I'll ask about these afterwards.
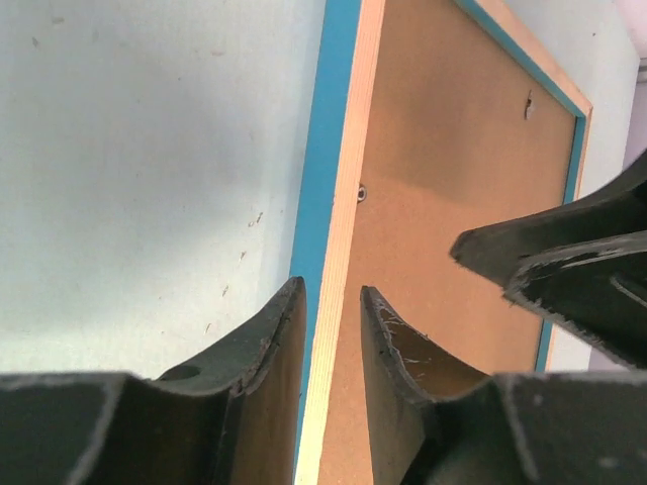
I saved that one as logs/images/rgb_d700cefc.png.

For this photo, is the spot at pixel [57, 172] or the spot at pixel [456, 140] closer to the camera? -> The spot at pixel [57, 172].
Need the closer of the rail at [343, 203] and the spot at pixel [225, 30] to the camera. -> The spot at pixel [225, 30].
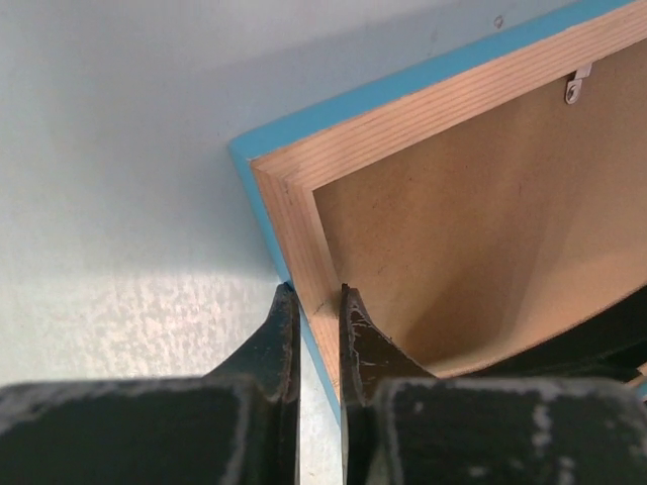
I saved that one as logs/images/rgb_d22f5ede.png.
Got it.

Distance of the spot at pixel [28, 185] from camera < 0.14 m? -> Yes.
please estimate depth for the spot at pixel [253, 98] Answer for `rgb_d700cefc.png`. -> 0.163 m.
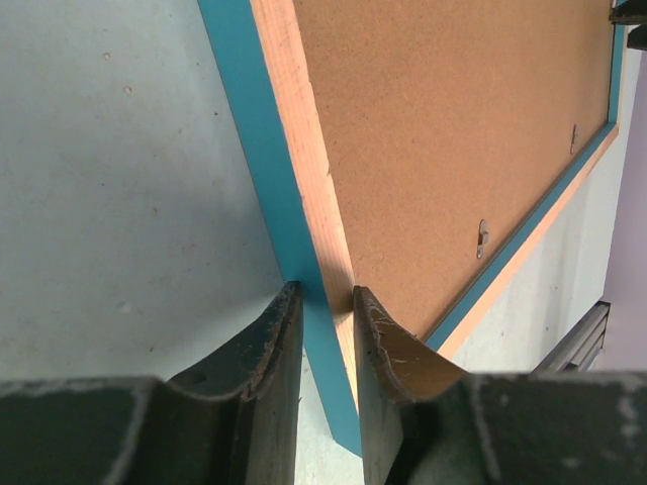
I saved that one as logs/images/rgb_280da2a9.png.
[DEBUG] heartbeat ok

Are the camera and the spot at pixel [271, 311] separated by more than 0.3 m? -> No.
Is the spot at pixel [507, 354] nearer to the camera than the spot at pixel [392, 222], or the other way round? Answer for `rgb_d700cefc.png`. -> The spot at pixel [392, 222].
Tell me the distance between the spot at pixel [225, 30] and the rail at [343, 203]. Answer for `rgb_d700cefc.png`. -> 0.077 m.
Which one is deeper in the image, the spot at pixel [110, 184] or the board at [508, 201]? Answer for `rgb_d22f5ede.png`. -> The board at [508, 201].
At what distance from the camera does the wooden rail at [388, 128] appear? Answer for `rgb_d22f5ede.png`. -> 0.125 m.
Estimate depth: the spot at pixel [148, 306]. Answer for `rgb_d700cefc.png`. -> 0.146 m.
